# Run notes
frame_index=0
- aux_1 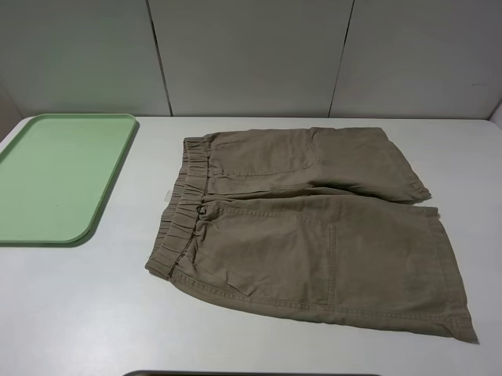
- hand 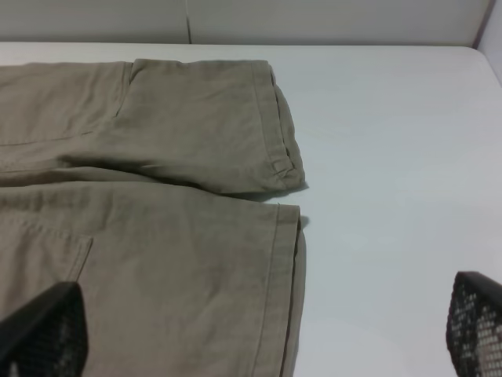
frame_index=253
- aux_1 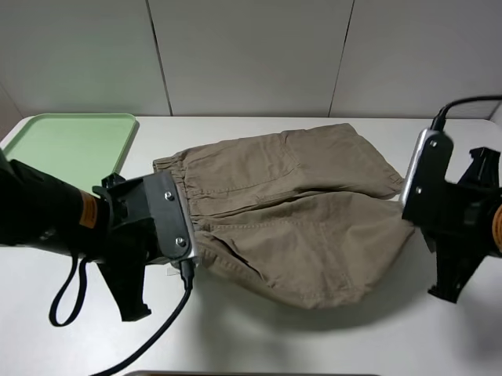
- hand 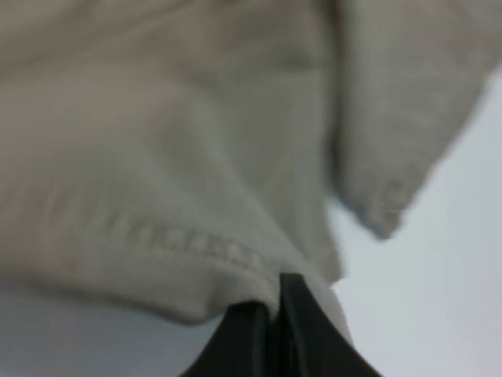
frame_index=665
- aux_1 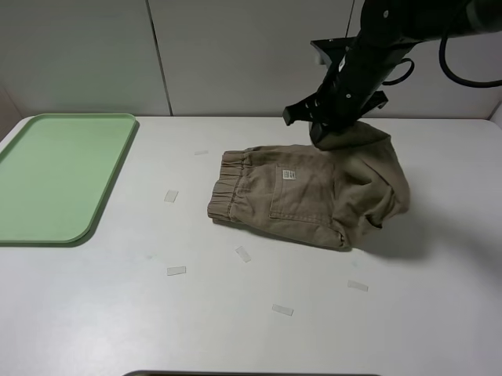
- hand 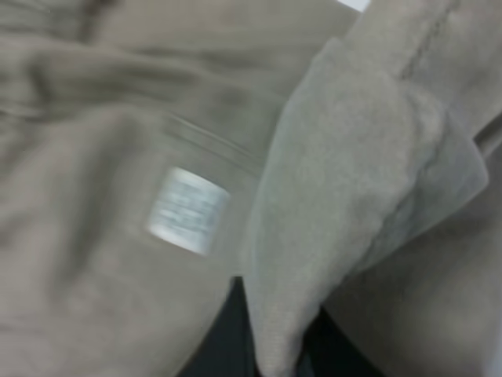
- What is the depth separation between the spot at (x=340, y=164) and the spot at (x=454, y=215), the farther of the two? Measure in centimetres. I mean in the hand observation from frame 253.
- The offset in depth of the spot at (x=454, y=215) relative to the spot at (x=340, y=164) is 6.8 cm.
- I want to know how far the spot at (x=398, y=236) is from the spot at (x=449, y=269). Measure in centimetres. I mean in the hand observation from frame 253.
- Measured in 3D, the distance from the spot at (x=398, y=236) to the spot at (x=449, y=269) is 7.2 cm.
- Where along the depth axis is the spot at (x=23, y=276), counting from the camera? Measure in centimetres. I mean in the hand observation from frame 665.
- In camera coordinates, the spot at (x=23, y=276) has a depth of 19.1 cm.
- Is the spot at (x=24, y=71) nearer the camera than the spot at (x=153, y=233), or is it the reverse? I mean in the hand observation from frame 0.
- Between the spot at (x=24, y=71) and the spot at (x=153, y=233), the lens is nearest to the spot at (x=153, y=233).
